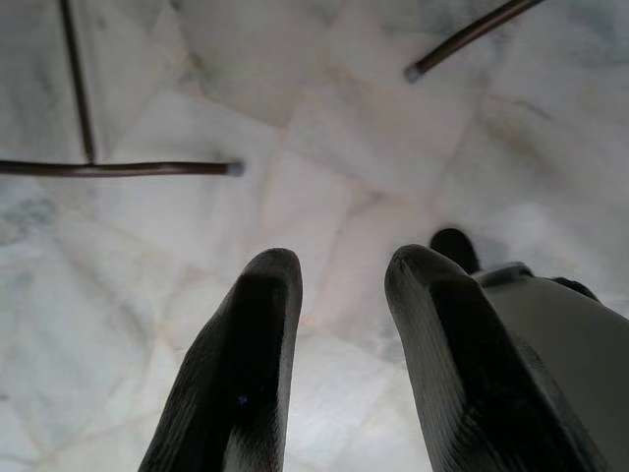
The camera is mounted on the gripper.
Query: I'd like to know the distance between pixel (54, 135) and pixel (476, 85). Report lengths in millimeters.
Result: 836 millimetres
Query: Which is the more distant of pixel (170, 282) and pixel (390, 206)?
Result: pixel (170, 282)
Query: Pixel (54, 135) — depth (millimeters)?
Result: 842 millimetres
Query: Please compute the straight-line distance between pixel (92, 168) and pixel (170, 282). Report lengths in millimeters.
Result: 242 millimetres
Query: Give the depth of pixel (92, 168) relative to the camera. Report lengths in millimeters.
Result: 646 millimetres
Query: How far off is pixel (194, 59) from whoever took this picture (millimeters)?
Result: 757 millimetres
